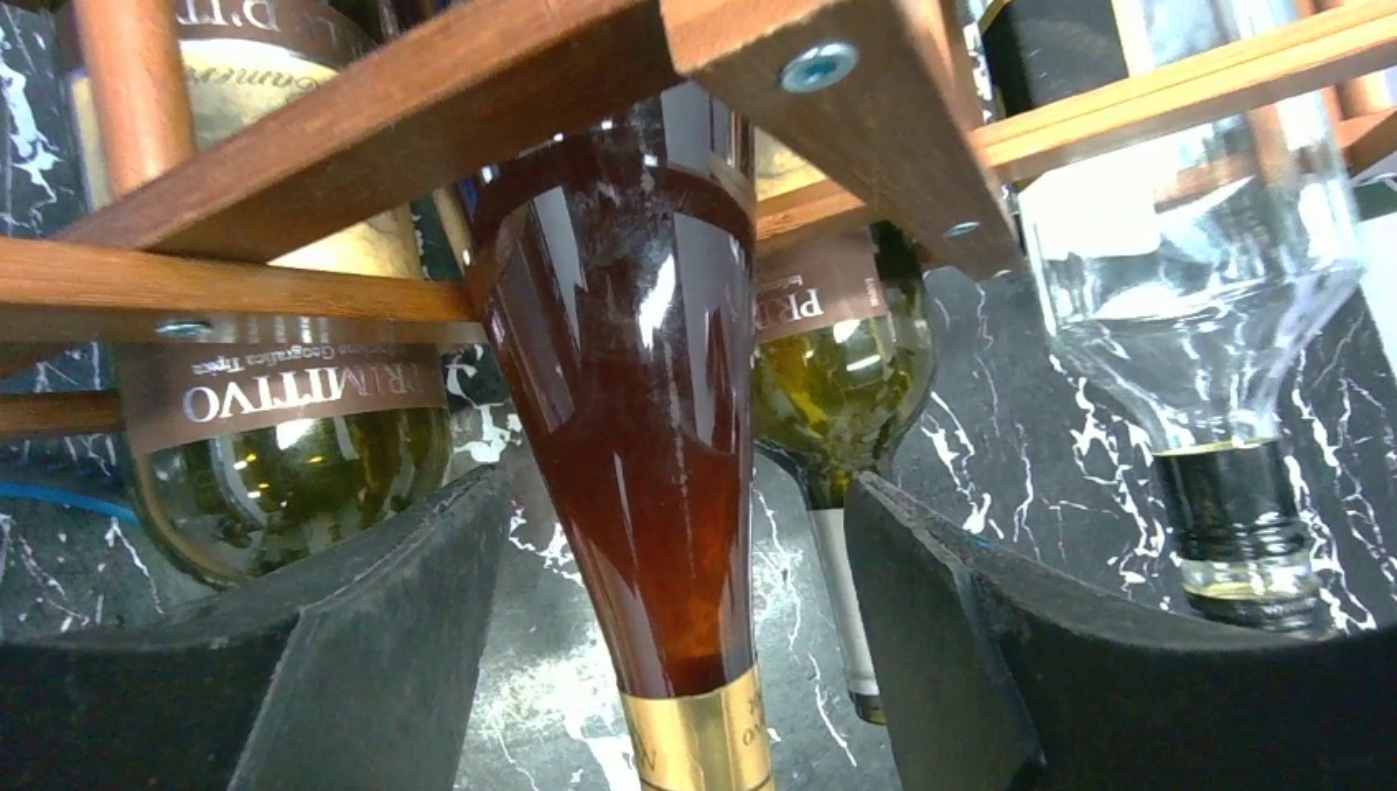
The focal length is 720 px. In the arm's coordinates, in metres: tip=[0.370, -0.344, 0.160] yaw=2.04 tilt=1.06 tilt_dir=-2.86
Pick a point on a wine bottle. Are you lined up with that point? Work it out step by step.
Wine bottle: pixel (289, 437)
Going straight down, the gripper lands at: (674, 487)
Error right in the picture: about -0.079 m
Error up in the picture: about 0.010 m
Picture right, in the arm's axes = (cos(yaw), sin(yaw)) = (cos(2.04), sin(2.04)) = (-0.452, 0.892)
Picture up, in the arm's axes = (-sin(yaw), cos(yaw)) = (-0.892, -0.452)
Move = error right * picture right + error up * picture up = -0.079 * (-0.452, 0.892) + 0.010 * (-0.892, -0.452) = (0.027, -0.075) m
Goal = tip + move = (0.370, -0.344) + (0.027, -0.075) = (0.397, -0.419) m
Distance to move = sqrt(0.027^2 + (-0.075)^2) = 0.080 m
Lined up (within 0.02 m)? 0.080 >= 0.02, so no
